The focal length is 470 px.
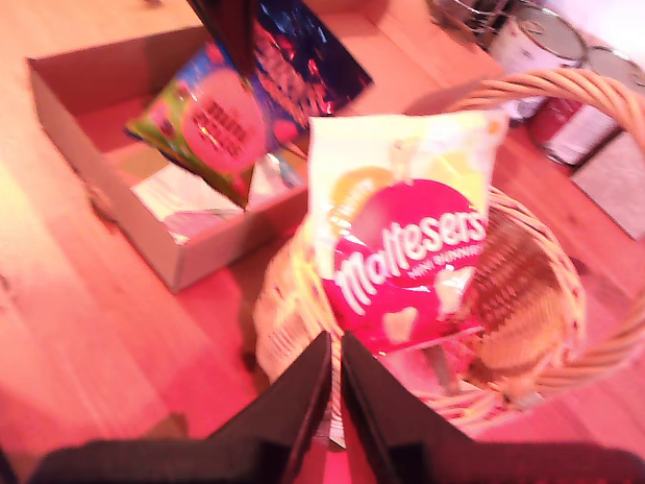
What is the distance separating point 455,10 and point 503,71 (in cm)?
10.0

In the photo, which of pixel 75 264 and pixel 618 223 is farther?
pixel 618 223

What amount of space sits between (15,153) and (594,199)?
0.642m

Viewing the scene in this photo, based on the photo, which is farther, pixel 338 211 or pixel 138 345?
pixel 138 345

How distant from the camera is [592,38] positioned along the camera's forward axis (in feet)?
2.019

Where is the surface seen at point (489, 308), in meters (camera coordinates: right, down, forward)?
(0.149, 0.059, 0.420)

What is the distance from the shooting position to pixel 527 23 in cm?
56.4

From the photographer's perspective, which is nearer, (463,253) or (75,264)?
(463,253)

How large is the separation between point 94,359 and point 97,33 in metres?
0.348

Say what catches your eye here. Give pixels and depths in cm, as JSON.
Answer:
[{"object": "red-and-white plastic bag", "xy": [405, 256], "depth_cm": 27.5}, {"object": "basket", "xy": [529, 296], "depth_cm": 38.1}]

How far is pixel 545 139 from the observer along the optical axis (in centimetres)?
62.4

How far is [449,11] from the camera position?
595 mm

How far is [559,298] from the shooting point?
1.120 ft

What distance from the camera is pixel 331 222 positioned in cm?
26.1

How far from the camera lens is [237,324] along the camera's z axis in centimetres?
36.9

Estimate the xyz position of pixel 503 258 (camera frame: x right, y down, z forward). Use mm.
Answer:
(152, 14, 396)

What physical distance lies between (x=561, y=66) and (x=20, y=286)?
58.9 centimetres

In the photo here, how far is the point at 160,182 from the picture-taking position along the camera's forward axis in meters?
0.417
